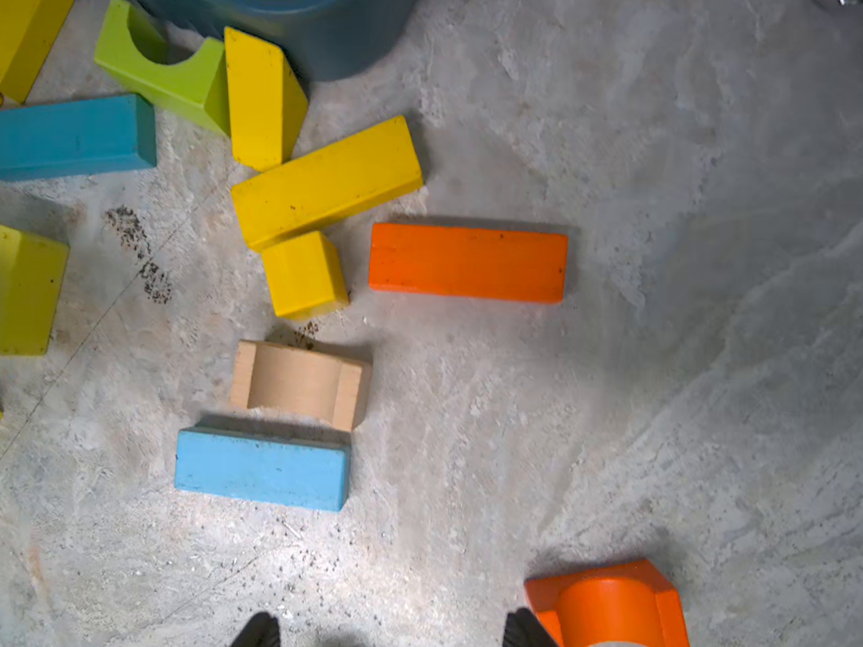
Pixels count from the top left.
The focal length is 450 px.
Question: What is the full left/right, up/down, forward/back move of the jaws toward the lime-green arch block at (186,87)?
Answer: 8.9 centimeters left, 10.9 centimeters up and 17.5 centimeters forward, gripper frame.

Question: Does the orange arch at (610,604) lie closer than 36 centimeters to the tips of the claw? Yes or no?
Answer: yes

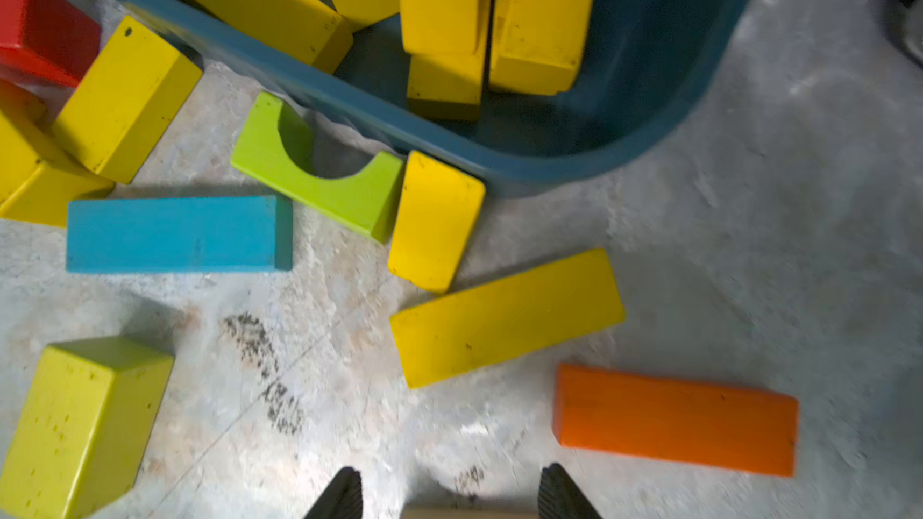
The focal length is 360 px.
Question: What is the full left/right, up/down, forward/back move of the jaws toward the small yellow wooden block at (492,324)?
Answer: 2.1 centimeters right, 0.9 centimeters up and 6.0 centimeters forward, gripper frame.

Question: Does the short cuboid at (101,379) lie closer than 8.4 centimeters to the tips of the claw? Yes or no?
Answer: no

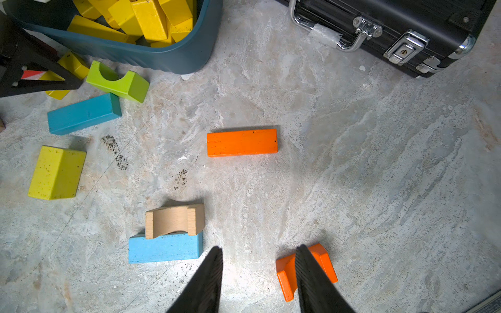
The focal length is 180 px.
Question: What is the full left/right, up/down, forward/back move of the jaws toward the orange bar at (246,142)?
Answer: 1.0 centimeters left, 0.1 centimeters up and 14.5 centimeters forward, gripper frame.

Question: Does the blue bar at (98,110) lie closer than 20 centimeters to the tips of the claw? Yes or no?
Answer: no

